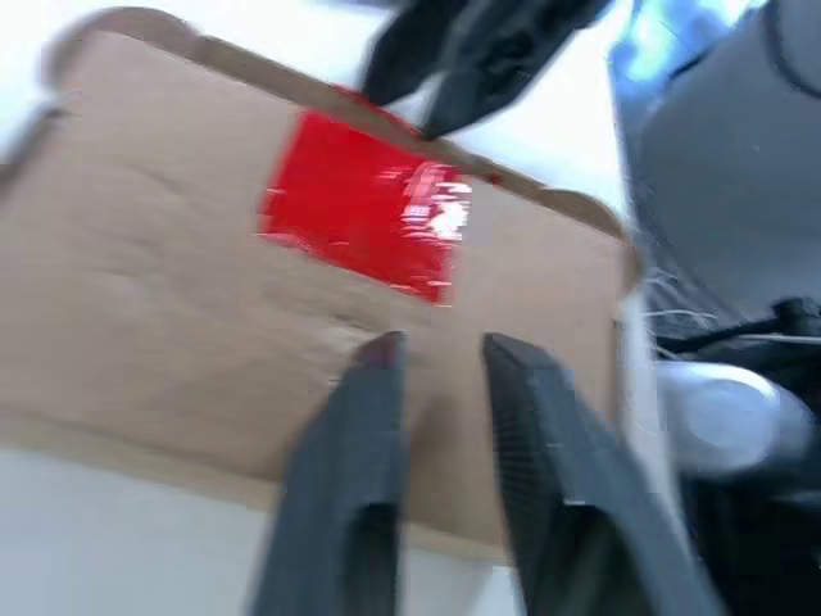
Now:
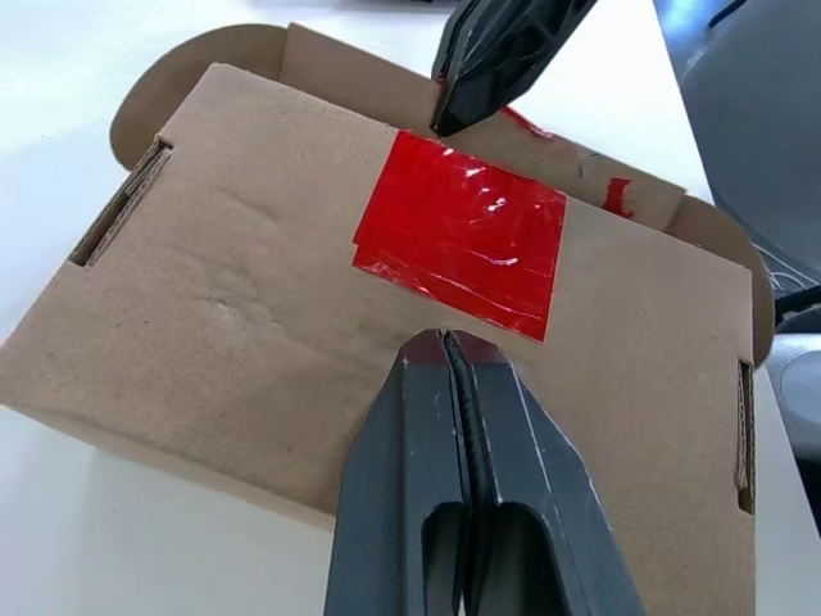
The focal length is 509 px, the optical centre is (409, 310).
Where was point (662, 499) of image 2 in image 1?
hidden
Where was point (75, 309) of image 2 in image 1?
out of view
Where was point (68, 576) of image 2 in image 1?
out of view
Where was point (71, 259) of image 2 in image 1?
out of view
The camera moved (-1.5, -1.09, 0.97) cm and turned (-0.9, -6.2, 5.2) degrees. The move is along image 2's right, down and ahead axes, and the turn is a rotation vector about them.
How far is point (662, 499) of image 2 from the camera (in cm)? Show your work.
Same point in image 1: hidden, so can't triangulate
Estimated depth: about 10.1 cm
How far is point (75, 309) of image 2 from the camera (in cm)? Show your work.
Same point in image 1: out of view, so can't triangulate
Estimated depth: about 9.3 cm
